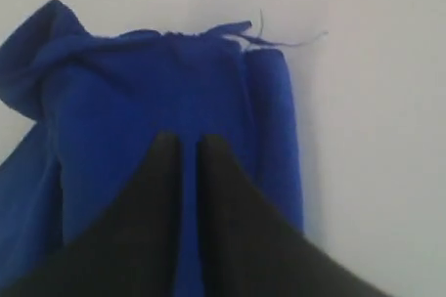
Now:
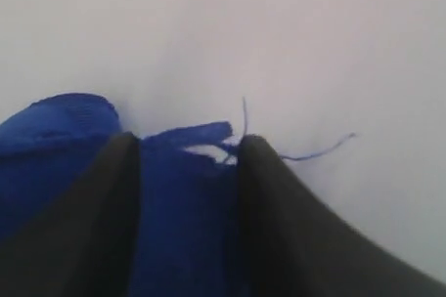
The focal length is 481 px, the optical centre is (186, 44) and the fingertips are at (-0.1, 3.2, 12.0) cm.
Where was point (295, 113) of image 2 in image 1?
[291, 21]
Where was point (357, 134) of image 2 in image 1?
[328, 29]
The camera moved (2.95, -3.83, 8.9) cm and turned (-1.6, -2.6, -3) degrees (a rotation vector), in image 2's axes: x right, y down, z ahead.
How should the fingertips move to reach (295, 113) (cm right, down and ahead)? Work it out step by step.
Same point in image 1: (291, 21)
Lens distortion: small
With the camera's turn undone = (291, 21) rotated by (1.6, 2.6, 3) degrees = (316, 13)
Disparity in y = 13 − 113 = -100 px
Pixels from centre = 13 − 44 = -31 px
Depth = (focal length × move down − pixels from centre × move ahead) ÷ disparity = (481 × (-3.83) − (-31) × 8.9) ÷ (-100) = (-1842.23 − (-275.9)) ÷ (-100) = -1566.33 ÷ (-100) = 15.7 cm
Right of the camera = (x − centre x) × depth ÷ focal length = (295 − 186) × 15.7 ÷ 481 = 3.6 cm
Down from the camera = (y − centre y) × depth ÷ focal length = (113 − 44) × 15.7 ÷ 481 = 2.3 cm
Offset = (right, down, depth) − fingertips = (3.6, 2.3, 15.7) − (-0.1, 3.2, 12.0) = (3.7, -0.9, 3.7) cm
Would the fingertips close on that exact spot? no
